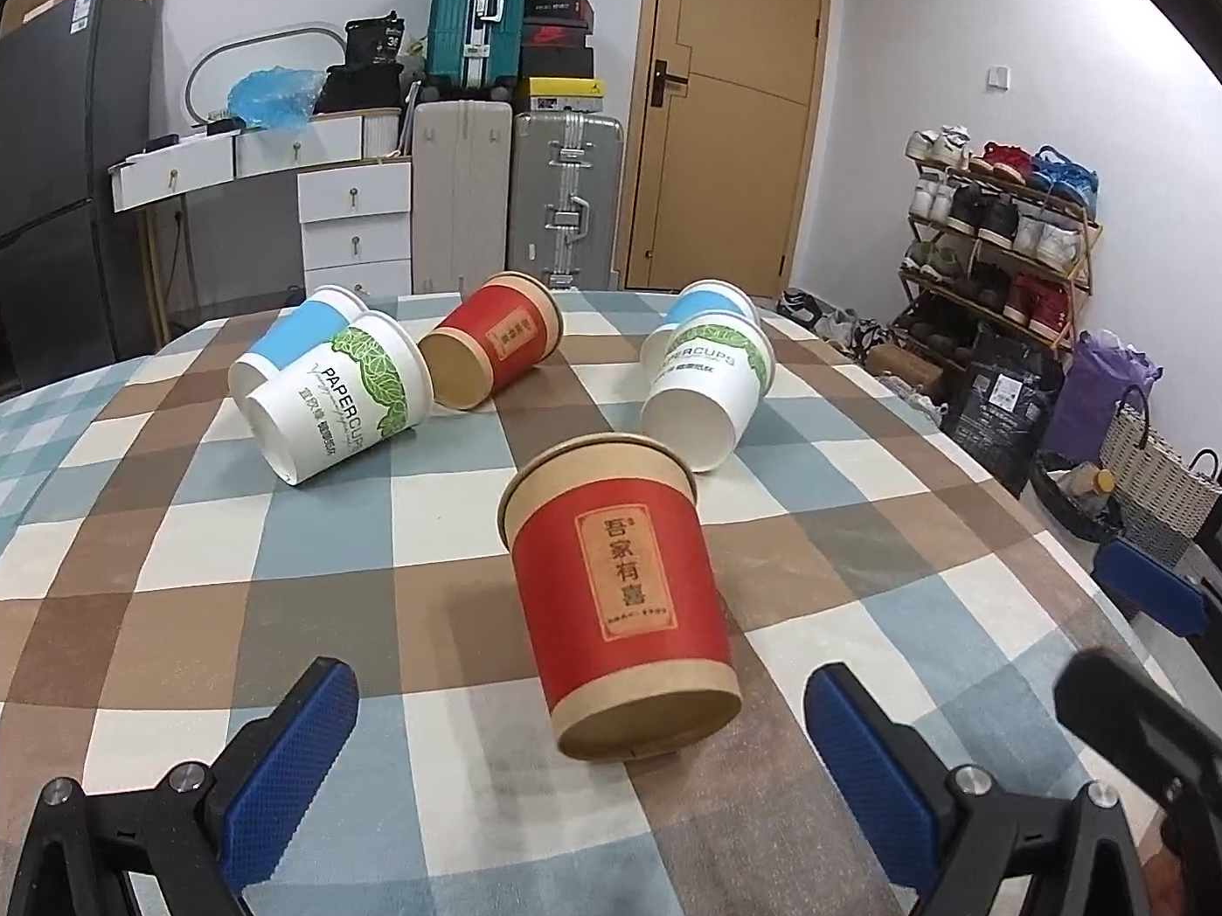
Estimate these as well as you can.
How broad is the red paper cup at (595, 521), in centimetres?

5.6 centimetres

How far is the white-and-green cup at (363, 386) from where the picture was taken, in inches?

9.8 inches

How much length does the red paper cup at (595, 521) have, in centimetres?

10.1 centimetres

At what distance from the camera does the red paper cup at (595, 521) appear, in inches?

6.1 inches

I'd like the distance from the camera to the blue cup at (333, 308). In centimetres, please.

29.4 centimetres

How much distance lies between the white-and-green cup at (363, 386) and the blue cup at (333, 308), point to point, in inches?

3.6 inches

